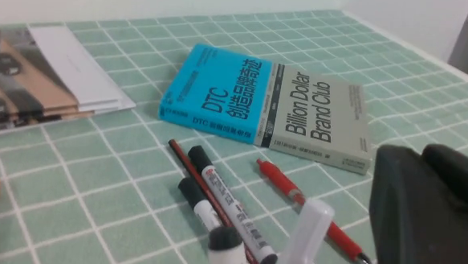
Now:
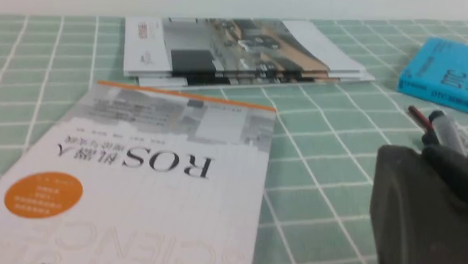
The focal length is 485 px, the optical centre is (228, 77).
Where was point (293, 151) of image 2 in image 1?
[19, 238]
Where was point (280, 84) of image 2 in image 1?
[15, 129]
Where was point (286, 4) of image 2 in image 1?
[36, 5]
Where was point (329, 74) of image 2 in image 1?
[79, 108]
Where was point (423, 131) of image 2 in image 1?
[182, 173]
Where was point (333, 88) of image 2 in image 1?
[85, 126]
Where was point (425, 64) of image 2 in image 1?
[188, 83]
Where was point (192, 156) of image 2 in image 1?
out of view
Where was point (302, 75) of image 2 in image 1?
[44, 113]
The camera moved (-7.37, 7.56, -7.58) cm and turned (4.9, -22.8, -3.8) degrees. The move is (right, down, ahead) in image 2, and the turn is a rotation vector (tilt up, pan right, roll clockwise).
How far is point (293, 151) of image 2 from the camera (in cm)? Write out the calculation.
In image 1: (19, 238)
Lens distortion: small
With the camera's turn undone = (19, 238) rotated by (-4.9, 22.8, 3.8) degrees = (210, 262)
Parallax in y = 262 - 151 = 111 px
Pixels from centre = 262 - 77 = 185 px
Depth = (focal length * move down - pixels from centre * move ahead) / parallax = (485 * 7.56 - 185 * (-7.58)) / 111 = (3666.6 - (-1402.3)) / 111 = 5068.9 / 111 = 45.7 cm
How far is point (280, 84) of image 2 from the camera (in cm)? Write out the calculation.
In image 1: (15, 129)
Lens distortion: small
With the camera's turn undone = (15, 129) rotated by (-4.9, 22.8, 3.8) degrees = (215, 158)
Parallax in y = 158 - 84 = 74 px
Pixels from centre = 158 - 77 = 81 px
Depth = (focal length * move down - pixels from centre * move ahead) / parallax = (485 * 7.56 - 81 * (-7.58)) / 74 = (3666.6 - (-613.98)) / 74 = 4280.58 / 74 = 57.8 cm
